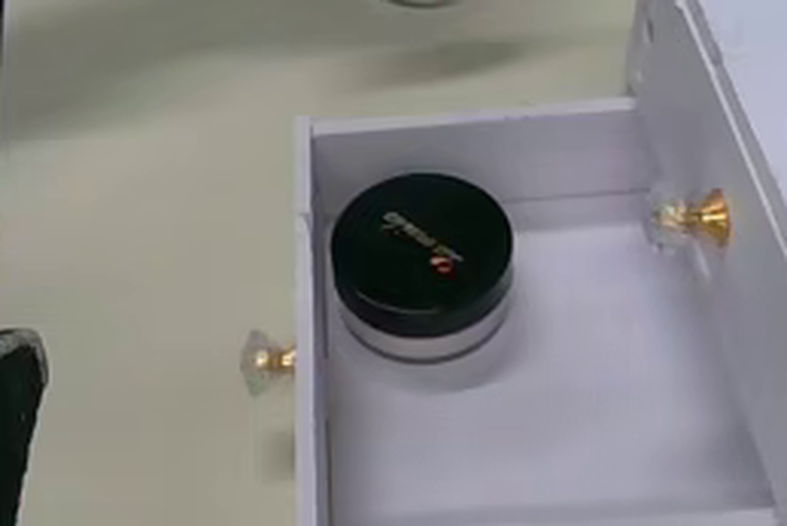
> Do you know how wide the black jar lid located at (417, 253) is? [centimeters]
5.0 cm
